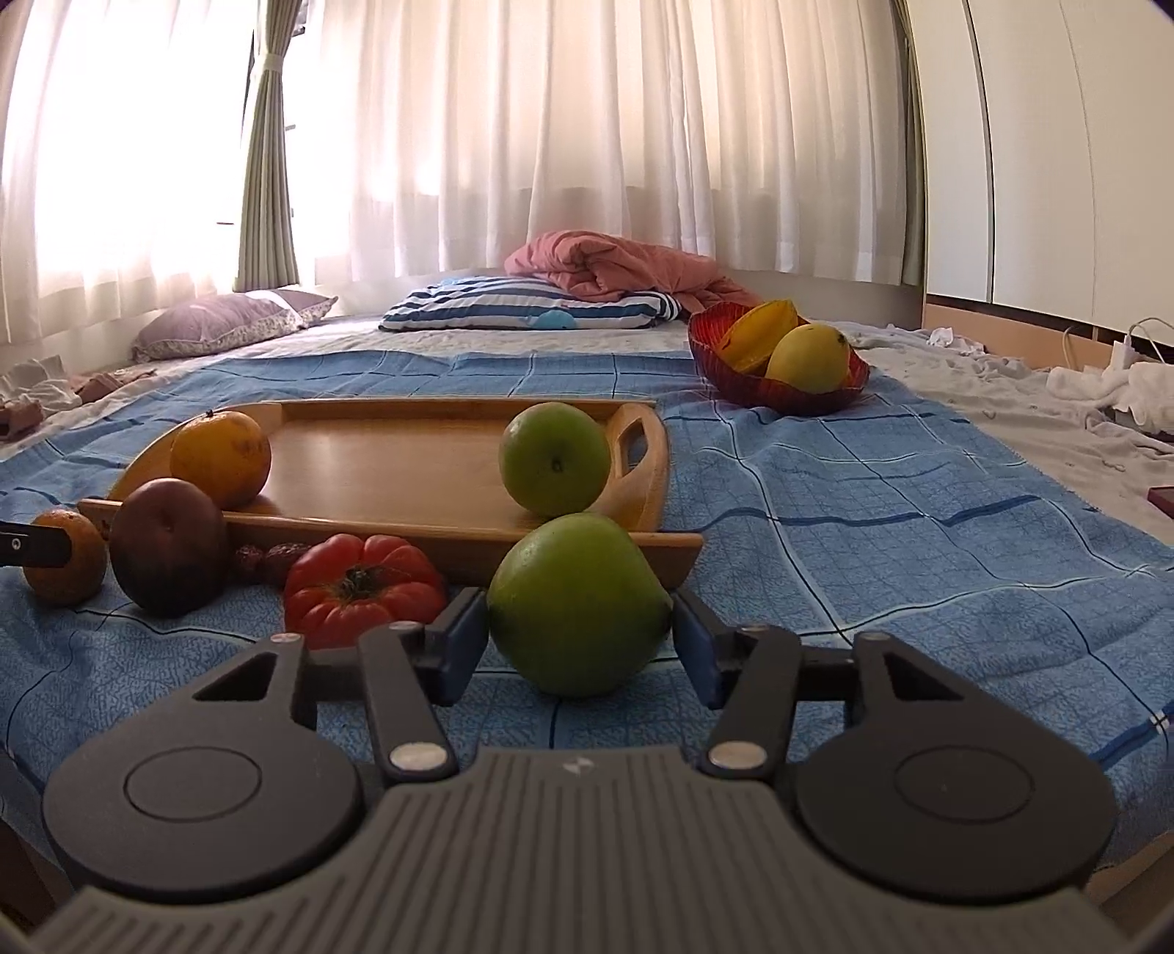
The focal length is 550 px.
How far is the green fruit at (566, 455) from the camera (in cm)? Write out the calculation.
Physical size: about 5.5 cm
Edge pixels: (500, 470), (608, 447)
Size in the image = sqrt((608 - 500)^2 + (470 - 447)^2) = 110 px
Depth = focal length * physical size / size in the image = 550 * 5.5 / 110 = 27.5 cm
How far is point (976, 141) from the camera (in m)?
0.995
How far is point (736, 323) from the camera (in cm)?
61.0
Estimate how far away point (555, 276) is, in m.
1.262
